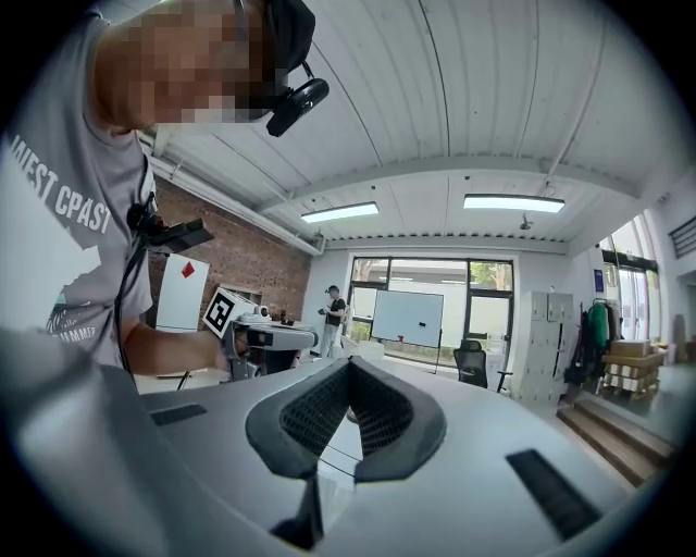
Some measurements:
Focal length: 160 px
Question: Find which of point column 415, row 244 and point column 342, row 135 lies farther from the camera.
Answer: Point column 415, row 244.

Question: Need depth of point column 352, row 430 from the camera.
Answer: Approx. 2 feet.

Question: How much extra distance from the camera does point column 389, row 281 have compared with point column 404, row 314?
Answer: Approx. 3 feet.

